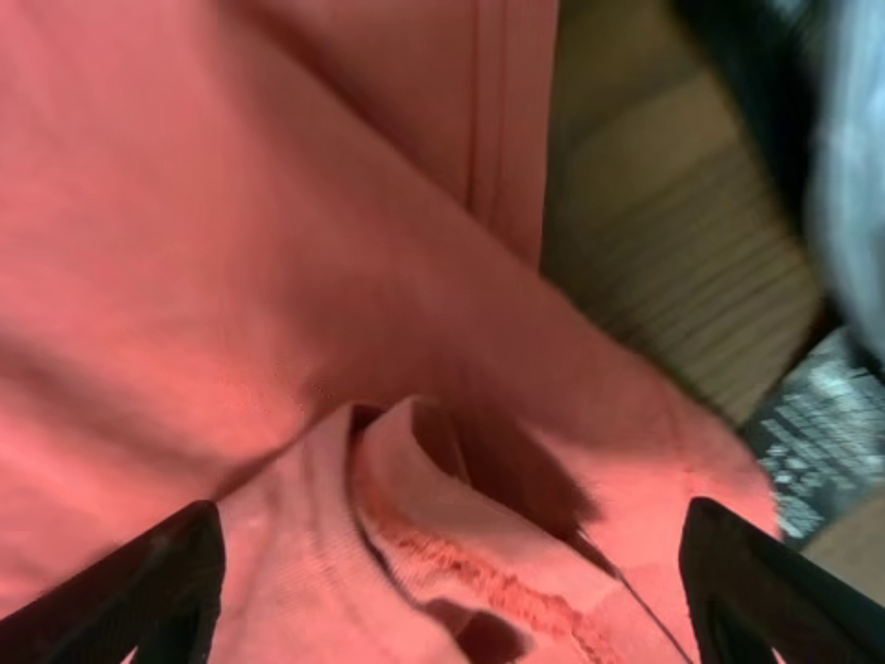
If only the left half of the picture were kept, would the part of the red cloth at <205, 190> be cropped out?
no

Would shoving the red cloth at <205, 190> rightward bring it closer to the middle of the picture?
yes

